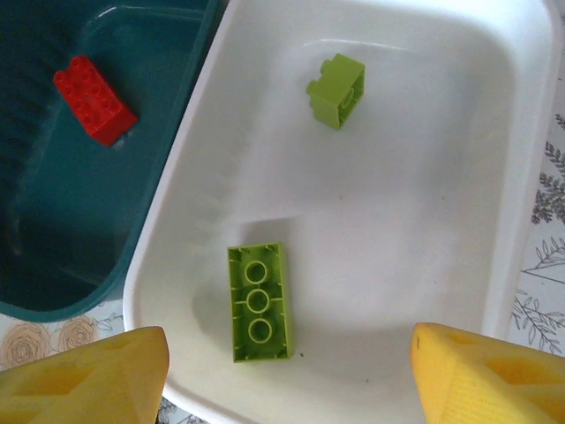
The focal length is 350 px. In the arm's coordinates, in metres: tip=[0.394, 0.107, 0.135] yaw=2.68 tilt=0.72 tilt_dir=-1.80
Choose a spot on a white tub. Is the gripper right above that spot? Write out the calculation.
White tub: pixel (399, 209)
Going straight down, the gripper lands at: (326, 321)
Error right in the picture ≈ 0.047 m
Error up in the picture ≈ 0.065 m
Picture right, in the arm's axes = (cos(yaw), sin(yaw)) = (cos(2.68), sin(2.68)) = (-0.895, 0.445)
Picture up, in the arm's axes = (-sin(yaw), cos(yaw)) = (-0.445, -0.895)
Move = error right × picture right + error up × picture up = 0.047 × (-0.895, 0.445) + 0.065 × (-0.445, -0.895) = (-0.071, -0.037) m
Target = tip + move = (0.394, 0.107) + (-0.071, -0.037) = (0.323, 0.070) m
Distance to move = √((-0.071)² + (-0.037)²) = 0.080 m
Lined up (within 0.02 m)? 0.080 ≥ 0.02, so no
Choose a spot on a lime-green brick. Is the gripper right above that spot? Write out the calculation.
Lime-green brick: pixel (336, 93)
Going straight down, the gripper lands at: (326, 321)
Error right in the picture ≈ 0.014 m
Error up in the picture ≈ 0.127 m
Picture right, in the arm's axes = (cos(yaw), sin(yaw)) = (cos(2.68), sin(2.68)) = (-0.895, 0.445)
Picture up, in the arm's axes = (-sin(yaw), cos(yaw)) = (-0.445, -0.895)
Move = error right × picture right + error up × picture up = 0.014 × (-0.895, 0.445) + 0.127 × (-0.445, -0.895) = (-0.069, -0.107) m
Target = tip + move = (0.394, 0.107) + (-0.069, -0.107) = (0.325, 0.000) m
Distance to move = √((-0.069)² + (-0.107)²) = 0.127 m
Lined up (within 0.02 m)? 0.127 ≥ 0.02, so no
